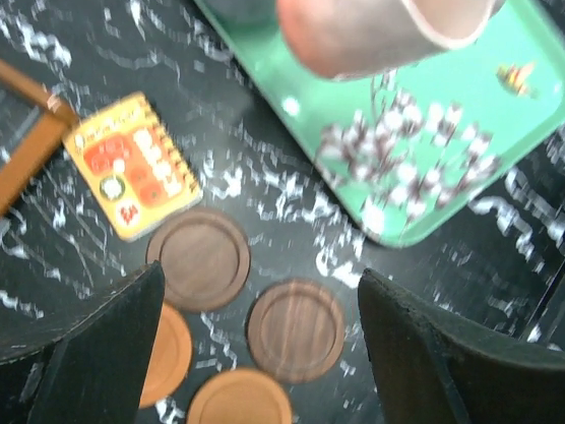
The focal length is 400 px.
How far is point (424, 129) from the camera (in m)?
0.40
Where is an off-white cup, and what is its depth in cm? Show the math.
Location: (357, 26)
Opposite edges: (281, 27), (485, 27)
Apparent size = 485 - 281 = 204 px
Actual size ≈ 10.9 cm
Distance = focal length × actual size / apparent size = 400 × 10.9 / 204 = 21.4 cm
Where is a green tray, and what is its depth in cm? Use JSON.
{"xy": [406, 141], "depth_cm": 39.3}
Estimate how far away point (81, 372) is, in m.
0.09
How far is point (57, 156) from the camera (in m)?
0.34
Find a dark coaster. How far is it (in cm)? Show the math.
Location: (296, 326)
Opposite edges: (295, 280), (295, 382)
Apparent size = 382 - 280 = 102 px
Actual size ≈ 8.9 cm
Distance = focal length × actual size / apparent size = 400 × 8.9 / 102 = 34.9 cm
